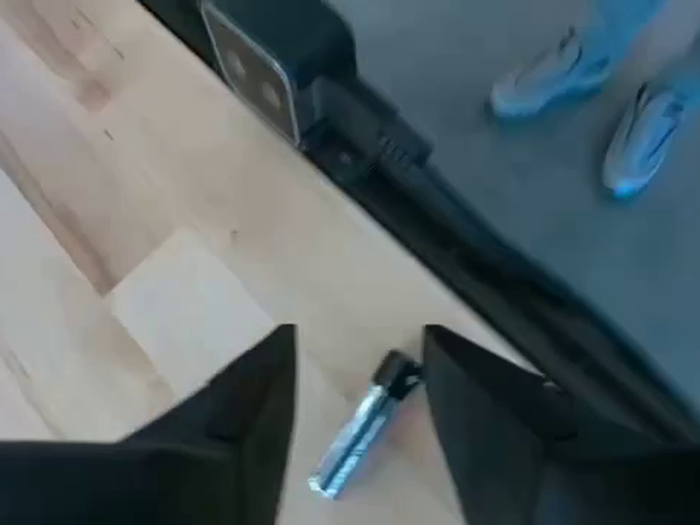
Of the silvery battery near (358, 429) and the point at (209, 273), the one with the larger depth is the point at (209, 273).
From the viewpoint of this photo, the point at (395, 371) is 0.156 m away.
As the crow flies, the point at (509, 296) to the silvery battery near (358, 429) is 0.069 m.
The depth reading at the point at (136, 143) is 0.194 m.
